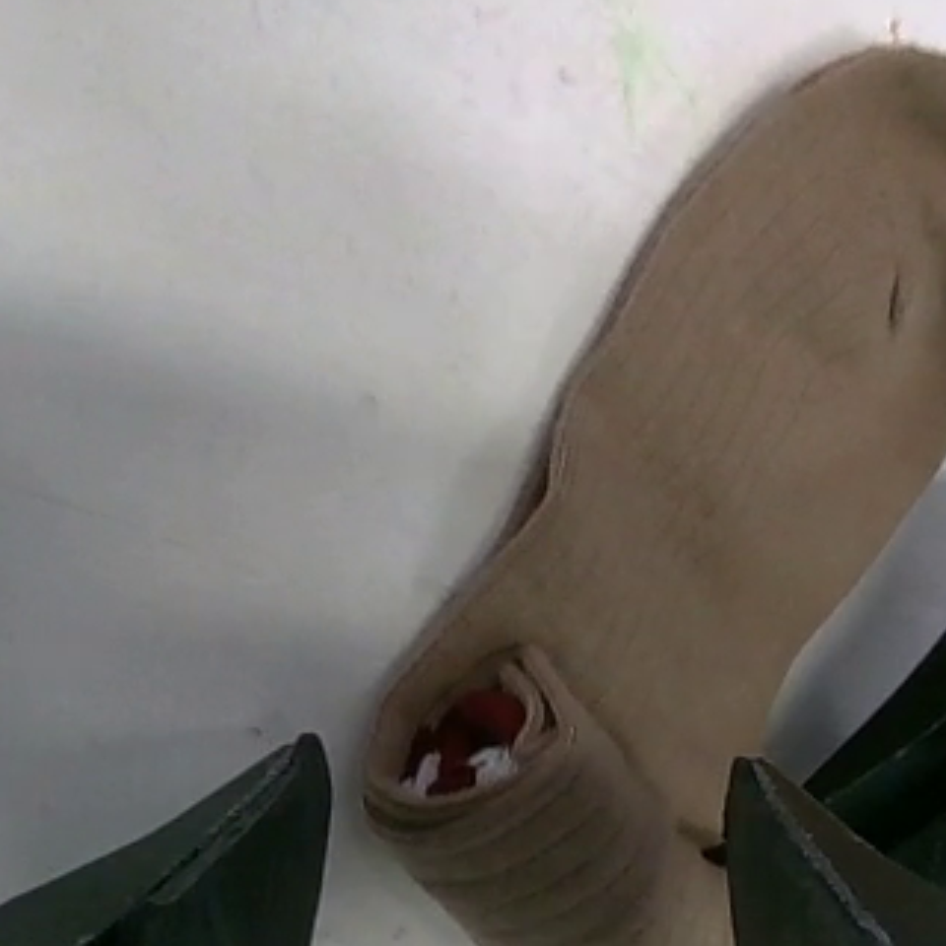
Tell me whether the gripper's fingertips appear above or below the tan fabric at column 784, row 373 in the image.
below

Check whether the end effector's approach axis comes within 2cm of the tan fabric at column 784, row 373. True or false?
false

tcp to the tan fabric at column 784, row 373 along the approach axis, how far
8.6cm

